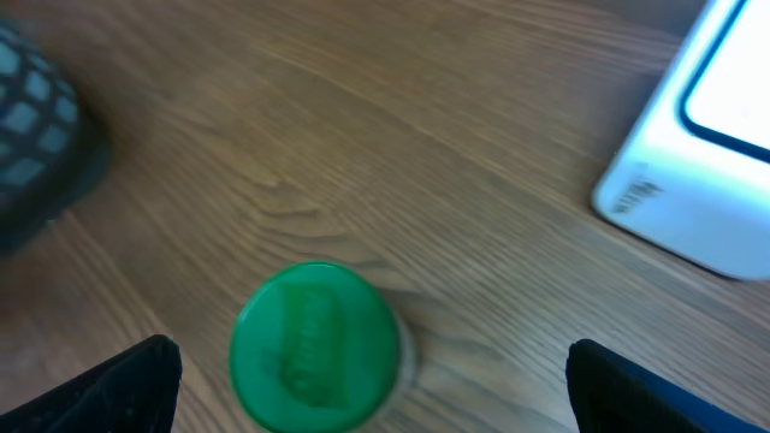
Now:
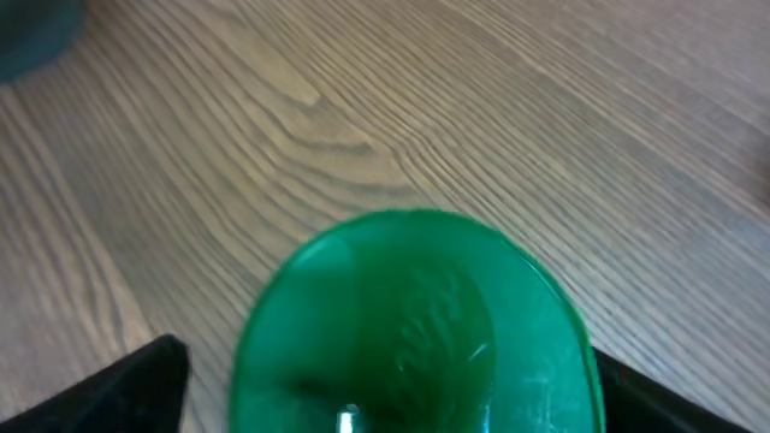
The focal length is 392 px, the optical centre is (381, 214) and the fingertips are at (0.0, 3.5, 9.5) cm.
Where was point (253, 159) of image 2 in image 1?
[240, 232]
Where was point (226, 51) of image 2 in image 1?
[213, 157]
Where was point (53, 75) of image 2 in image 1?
[97, 197]
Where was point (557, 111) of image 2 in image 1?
[441, 162]
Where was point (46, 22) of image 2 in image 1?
[89, 162]
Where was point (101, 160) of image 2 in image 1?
[140, 252]
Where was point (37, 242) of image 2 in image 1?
[108, 314]
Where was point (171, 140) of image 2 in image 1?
[184, 228]
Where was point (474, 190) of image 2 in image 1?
[389, 228]
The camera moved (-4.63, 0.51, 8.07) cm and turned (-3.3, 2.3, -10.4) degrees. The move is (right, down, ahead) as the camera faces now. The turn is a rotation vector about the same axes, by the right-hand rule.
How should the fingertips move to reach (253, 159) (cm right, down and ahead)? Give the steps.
In image 1: (240, 232)
Lens distortion: small
With the camera's turn undone = (240, 232) rotated by (3.3, -2.3, 10.4) degrees = (223, 182)
Disparity in x = 223 - 253 = -30 px
Pixels from centre = 223 - 381 = -158 px
Depth = (focal length * move right - pixels from centre * move ahead) / disparity = (392 * (-4.63) - (-158) * 8.07) / (-30) = (-1814.96 - (-1275.06)) / (-30) = -539.9 / (-30) = 18.0 cm
Right of the camera = (x - centre x) * depth / focal length = (253 - 381) * 18.0 / 392 = -5.9 cm
Down from the camera = (y - centre y) * depth / focal length = (159 - 214) * 18.0 / 392 = -2.5 cm
From the fingertips = (right, down, depth) - fingertips = (-5.9, -2.5, 18.0) - (0.0, 3.5, 9.5) = (-5.9, -6.0, 8.5) cm
Is that point where the fingertips would close? no
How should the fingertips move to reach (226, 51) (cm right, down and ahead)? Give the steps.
In image 1: (213, 157)
Lens distortion: small
With the camera's turn undone = (213, 157) rotated by (3.3, -2.3, 10.4) degrees = (208, 101)
Disparity in y = 101 - 51 = 50 px
Pixels from centre = 101 - 214 = -113 px
Depth = (focal length * move down - pixels from centre * move ahead) / disparity = (392 * 0.51 - (-113) * 8.07) / 50 = (199.92 - (-911.91)) / 50 = 1111.83 / 50 = 22.2 cm
Right of the camera: about -8.8 cm
Down from the camera: about -9.4 cm
From the fingertips = (right, down, depth) - fingertips = (-8.8, -9.4, 22.2) - (0.0, 3.5, 9.5) = (-8.8, -12.9, 12.7) cm
Is that point where the fingertips would close? no
